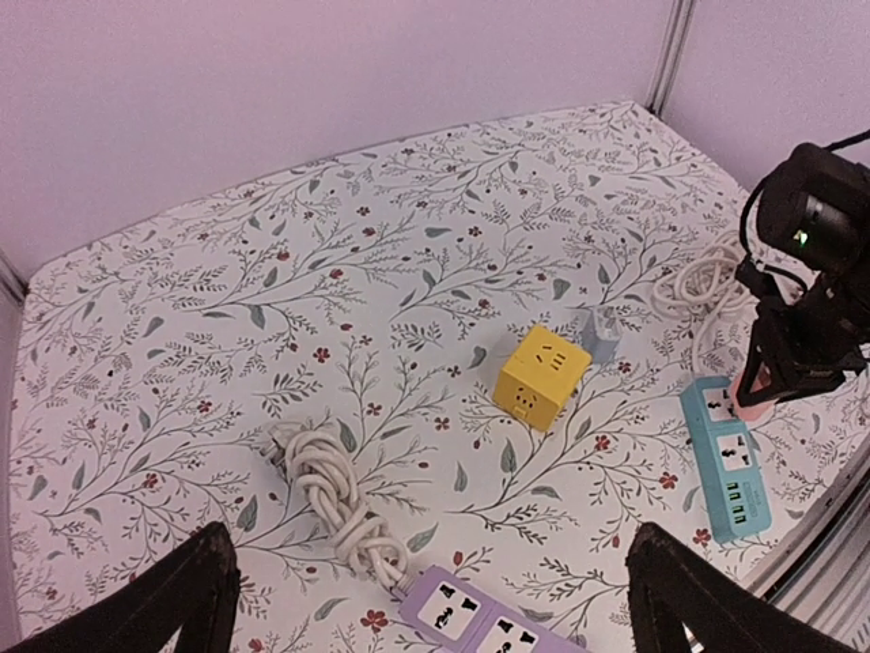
In this picture, the teal power strip at column 732, row 483 is positioned, with respect to the purple power strip at column 442, row 606, to the right.
The vertical direction in the image that takes the gripper toward the purple power strip at column 442, row 606 is down.
The teal power strip at column 732, row 483, when compared with the yellow cube at column 538, row 377 in the photo, sits on the right.
Looking at the image, the purple power strip at column 442, row 606 is positioned relative to the yellow cube at column 538, row 377 in this vertical direction: down.
